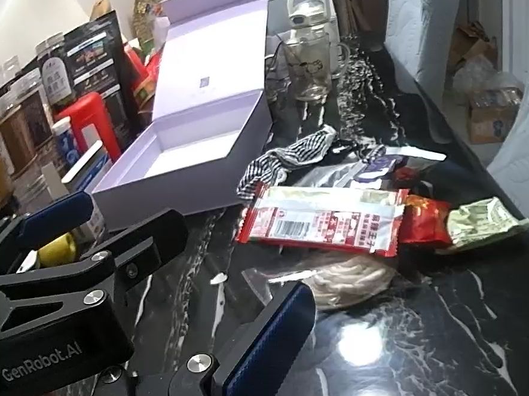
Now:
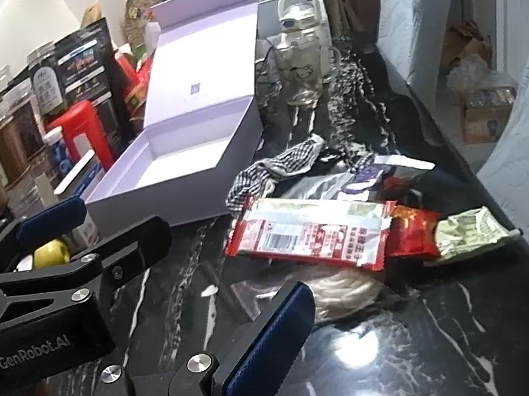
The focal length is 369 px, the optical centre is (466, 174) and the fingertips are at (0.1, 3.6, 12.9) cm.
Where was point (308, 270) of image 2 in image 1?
[319, 257]
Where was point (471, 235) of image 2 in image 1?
[483, 224]
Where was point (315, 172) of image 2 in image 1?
[327, 162]
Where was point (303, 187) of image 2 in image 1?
[315, 176]
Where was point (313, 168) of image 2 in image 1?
[325, 158]
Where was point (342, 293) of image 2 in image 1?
[355, 279]
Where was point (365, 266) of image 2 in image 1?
[378, 252]
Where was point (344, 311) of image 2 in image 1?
[355, 298]
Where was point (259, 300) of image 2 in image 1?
[271, 285]
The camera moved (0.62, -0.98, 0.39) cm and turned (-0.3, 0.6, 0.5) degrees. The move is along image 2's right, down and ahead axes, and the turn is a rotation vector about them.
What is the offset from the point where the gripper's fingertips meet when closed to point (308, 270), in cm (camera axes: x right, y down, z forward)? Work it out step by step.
Same point in image 1: (319, 257)
Lens distortion: too large to triangulate
Depth ≈ 25.0 cm
Right of the camera ≈ -11.8 cm
Down from the camera ≈ 7.1 cm
From the fingertips = (right, down, depth) - fingertips = (-11.8, 7.1, 25.0) - (0.1, 3.6, 12.9) = (-11.9, 3.5, 12.1) cm
If I closed now, would that point be between the fingertips? no
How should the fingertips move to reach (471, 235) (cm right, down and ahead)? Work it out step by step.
Same point in image 1: (483, 224)
Lens distortion: small
With the camera's turn undone = (483, 224) rotated by (0.3, -0.6, -0.5) degrees = (480, 222)
Shift in y = 222 - 235 = -13 px
Pixels from centre = 222 - 174 = 48 px
Depth = (focal length · move down - pixels from centre · move ahead) / shift = (369 · (-0.98) - 48 · 0.39) / (-13) = (-361.62 - 18.72) / (-13) = -380.34 / (-13) = 29.3 cm
Right of the camera = (x - centre x) · depth / focal length = (471 - 466) · 29.3 / 369 = 0.4 cm
Down from the camera = (y - centre y) · depth / focal length = (235 - 174) · 29.3 / 369 = 4.8 cm
From the fingertips = (right, down, depth) - fingertips = (0.4, 4.8, 29.3) - (0.1, 3.6, 12.9) = (0.3, 1.2, 16.4) cm
If I closed now, would that point be between the fingertips? no
